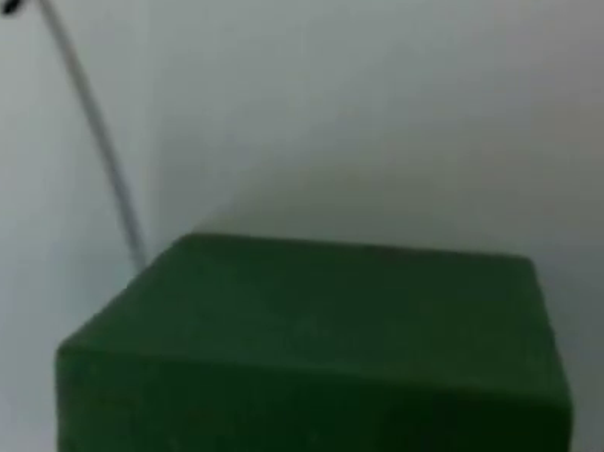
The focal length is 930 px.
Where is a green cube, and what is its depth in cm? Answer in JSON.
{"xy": [314, 423], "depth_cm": 9.7}
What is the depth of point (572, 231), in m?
0.131
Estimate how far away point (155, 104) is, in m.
0.141
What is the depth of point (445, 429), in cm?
9.3
